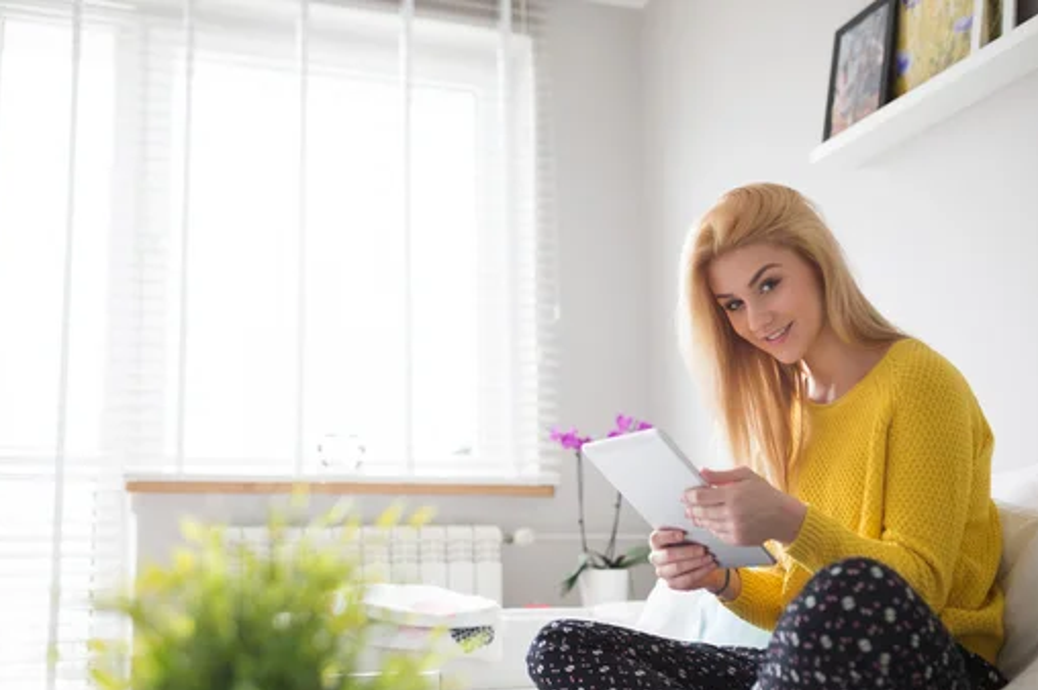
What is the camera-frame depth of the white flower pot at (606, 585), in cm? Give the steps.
Edges: (576, 585), (630, 585)
Physical size across the line of sight: about 14.7 cm
Size in pixels = 630 - 576 = 54 px
Focal length: about 1140 px
Distance = focal length * physical size / size in pixels = 1140 * 14.7 / 54 = 310.3 cm
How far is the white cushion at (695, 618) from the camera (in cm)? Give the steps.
Edges: (643, 604), (770, 636)
Physical size across the line of sight: about 22.9 cm
Size in pixels = sqrt((770 - 643)^2 + (636 - 604)^2) = 131 px
Distance = focal length * physical size / size in pixels = 1140 * 22.9 / 131 = 199.3 cm
